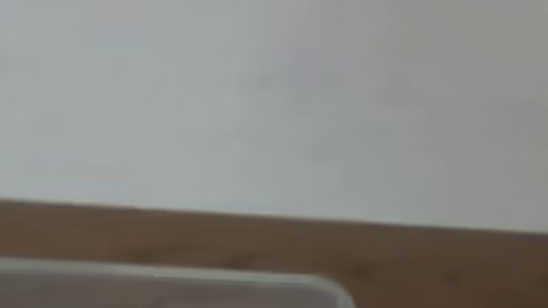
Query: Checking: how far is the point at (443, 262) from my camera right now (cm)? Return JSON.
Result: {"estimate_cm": 60.5}
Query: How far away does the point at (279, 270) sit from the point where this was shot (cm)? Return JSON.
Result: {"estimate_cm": 55.2}
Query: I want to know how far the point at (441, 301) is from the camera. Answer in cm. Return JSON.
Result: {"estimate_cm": 53.3}
